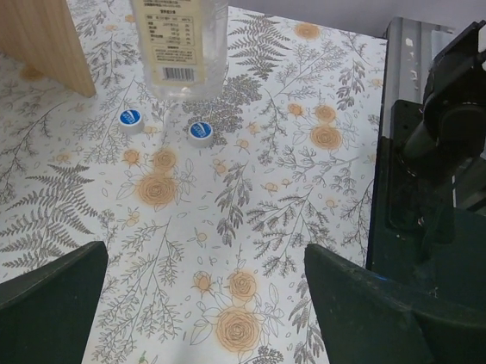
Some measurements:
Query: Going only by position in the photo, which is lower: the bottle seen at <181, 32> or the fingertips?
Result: the fingertips
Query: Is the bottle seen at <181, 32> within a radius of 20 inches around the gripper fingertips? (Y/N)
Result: Y
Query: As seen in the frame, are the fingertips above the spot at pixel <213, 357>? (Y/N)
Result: Y
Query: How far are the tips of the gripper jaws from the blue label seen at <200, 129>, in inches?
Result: 10.9
